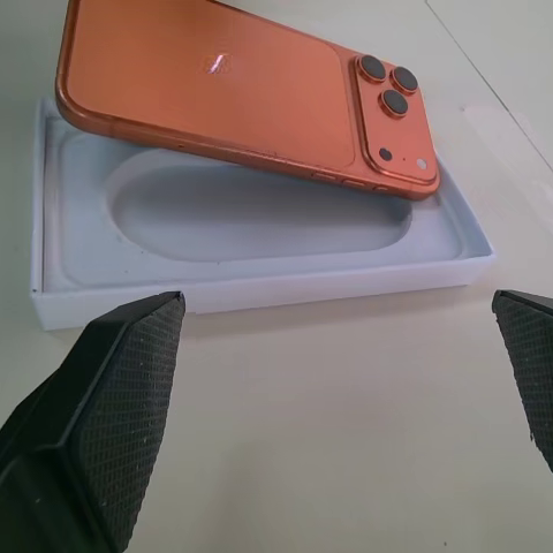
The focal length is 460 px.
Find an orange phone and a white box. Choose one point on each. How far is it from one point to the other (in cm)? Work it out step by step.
Orange phone: pixel (203, 77), depth ≈ 17.3 cm
White box: pixel (134, 221), depth ≈ 17.6 cm
Offset across the image ≈ 6.1 cm
Depth offset = 17.6 − 17.3 = 0.3 cm
Distance = √(offset across the image² + depth offset²) = √(6.1² + 0.3²) = 6.1 cm
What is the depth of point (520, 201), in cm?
27.3
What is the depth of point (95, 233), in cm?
16.6
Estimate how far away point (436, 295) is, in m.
0.21
